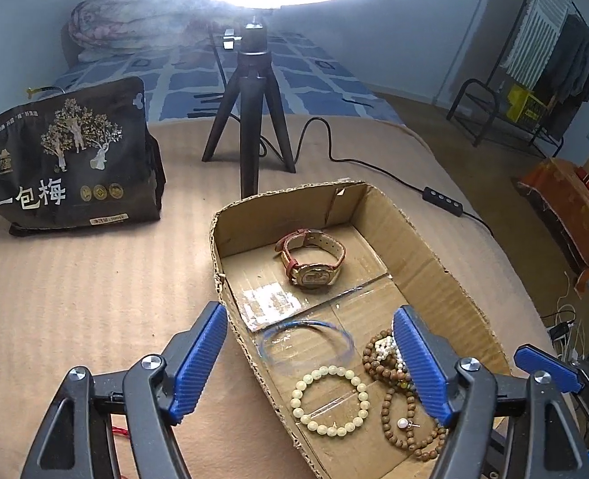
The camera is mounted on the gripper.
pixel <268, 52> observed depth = 21.2 cm
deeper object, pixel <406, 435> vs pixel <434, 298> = Pixel <434, 298>
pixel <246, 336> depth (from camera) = 18.8 cm
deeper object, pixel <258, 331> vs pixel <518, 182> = Pixel <518, 182>
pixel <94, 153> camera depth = 20.4 cm
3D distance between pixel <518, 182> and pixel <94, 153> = 185.8 cm
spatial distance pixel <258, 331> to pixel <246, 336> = 3.3 cm
